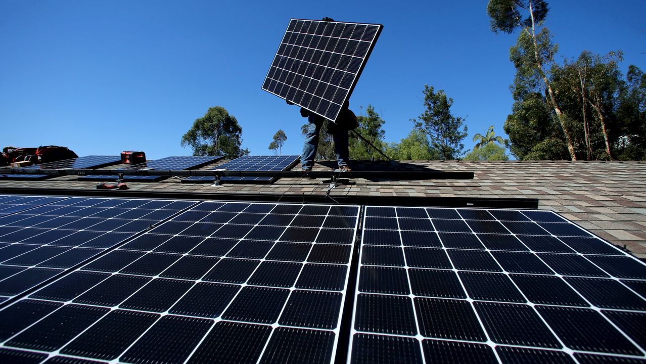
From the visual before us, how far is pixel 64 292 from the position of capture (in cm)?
337

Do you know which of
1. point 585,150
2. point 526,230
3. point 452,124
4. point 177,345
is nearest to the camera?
point 177,345

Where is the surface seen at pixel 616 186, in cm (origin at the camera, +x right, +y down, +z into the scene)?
(933, 14, 911)

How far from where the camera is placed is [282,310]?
9.66ft

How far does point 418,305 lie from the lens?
2.96 m

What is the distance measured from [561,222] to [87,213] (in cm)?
971

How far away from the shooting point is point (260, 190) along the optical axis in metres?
9.38

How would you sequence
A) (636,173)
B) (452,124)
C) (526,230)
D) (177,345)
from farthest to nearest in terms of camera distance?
(452,124) → (636,173) → (526,230) → (177,345)

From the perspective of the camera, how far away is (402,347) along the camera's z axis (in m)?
2.44

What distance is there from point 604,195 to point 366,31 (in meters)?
9.65

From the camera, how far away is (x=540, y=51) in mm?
40719

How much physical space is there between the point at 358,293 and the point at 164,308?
81.4 inches

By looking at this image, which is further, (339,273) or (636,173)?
(636,173)

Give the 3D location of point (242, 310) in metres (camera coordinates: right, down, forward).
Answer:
(-0.82, 1.32, 2.95)

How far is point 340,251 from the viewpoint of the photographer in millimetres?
4109

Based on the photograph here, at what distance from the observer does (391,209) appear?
6.03 m

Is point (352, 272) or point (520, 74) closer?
point (352, 272)

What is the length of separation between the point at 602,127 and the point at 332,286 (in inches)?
1965

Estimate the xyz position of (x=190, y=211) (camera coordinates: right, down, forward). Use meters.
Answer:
(-2.92, 0.64, 6.32)

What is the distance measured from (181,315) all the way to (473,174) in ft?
34.6

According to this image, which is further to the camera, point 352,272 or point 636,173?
point 636,173

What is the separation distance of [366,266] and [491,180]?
866 cm

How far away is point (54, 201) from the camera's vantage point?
7.82 meters
